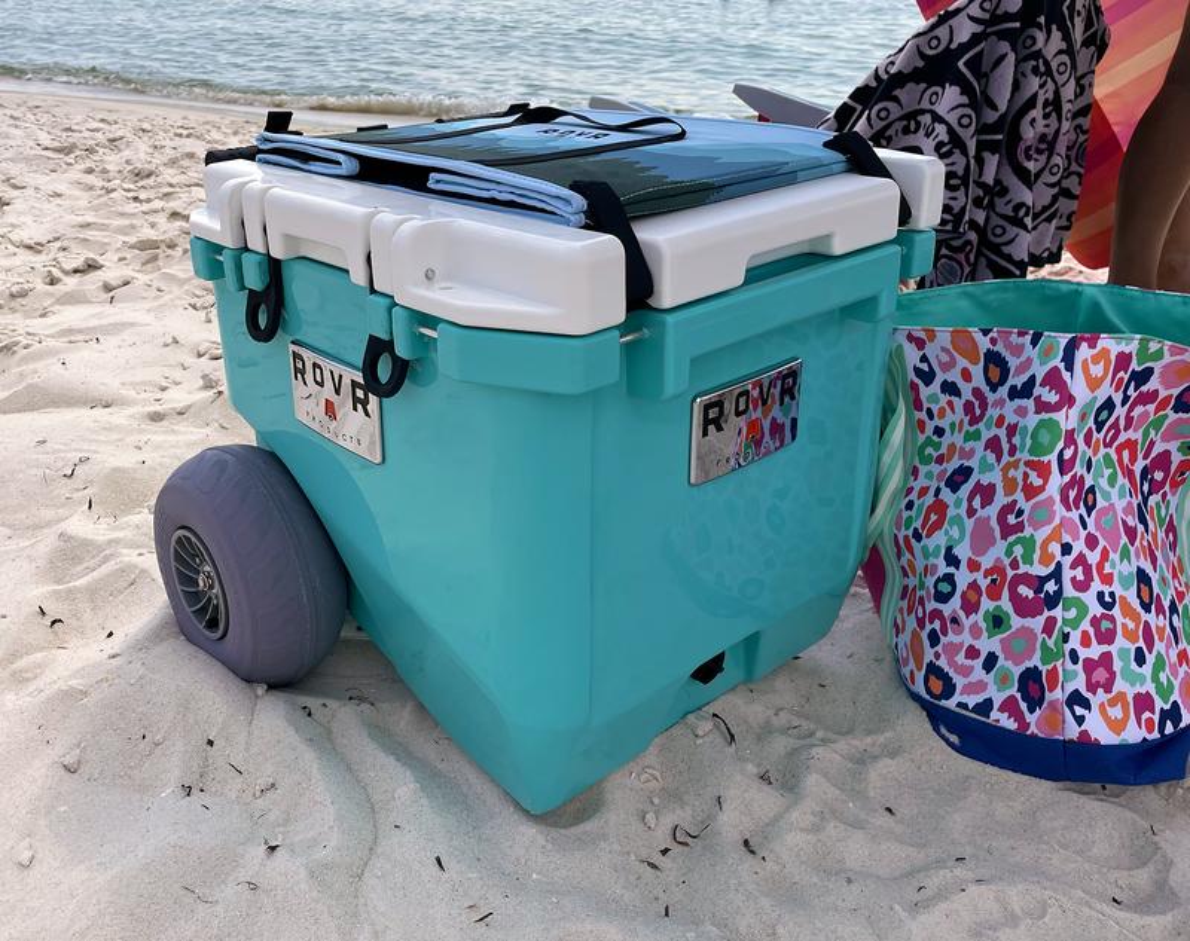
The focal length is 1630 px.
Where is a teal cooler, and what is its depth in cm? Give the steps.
Position in the image: (585, 492)
Endpoints: (305, 492), (870, 492)
Apparent size = 870 − 305 = 565 px
True size ≈ 49.0 cm
Depth = focal length × true size ÷ apparent size = 1630 × 49.0 ÷ 565 = 141.4 cm
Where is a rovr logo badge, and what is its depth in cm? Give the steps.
Position in the image: (744, 422)
Endpoints: (690, 466), (801, 375)
Apparent size = √((801 − 690)² + (466 − 375)²) = 144 px
True size ≈ 12.5 cm
Depth = focal length × true size ÷ apparent size = 1630 × 12.5 ÷ 144 = 141.5 cm
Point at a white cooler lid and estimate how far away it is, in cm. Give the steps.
Position in the image: (548, 251)
Endpoints: (197, 234), (934, 222)
Apparent size = √((934 − 197)² + (234 − 222)²) = 737 px
True size ≈ 58.8 cm
Depth = focal length × true size ÷ apparent size = 1630 × 58.8 ÷ 737 = 130.0 cm
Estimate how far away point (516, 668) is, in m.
1.372
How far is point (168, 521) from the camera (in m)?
1.604
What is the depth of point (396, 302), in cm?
129.8
